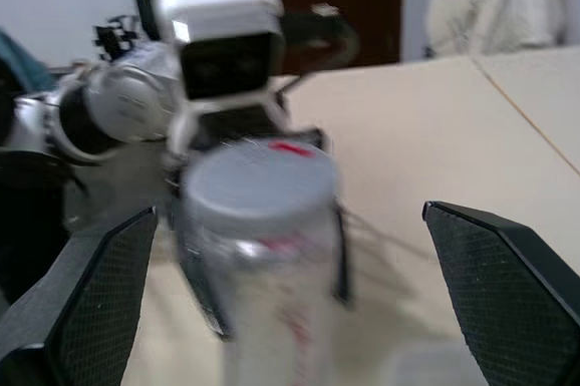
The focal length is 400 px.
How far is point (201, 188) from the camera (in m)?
0.121
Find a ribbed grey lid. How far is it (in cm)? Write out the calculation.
Location: (262, 187)
Edges: (184, 194), (335, 183)
Size in the image = sqrt((335 - 184)^2 + (194 - 183)^2) = 151 px
True size ≈ 4.6 cm
Distance from the camera = focal length * true size / size in the image = 400 * 4.6 / 151 = 12.2 cm
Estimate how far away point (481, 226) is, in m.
0.078
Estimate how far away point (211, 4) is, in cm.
14.4
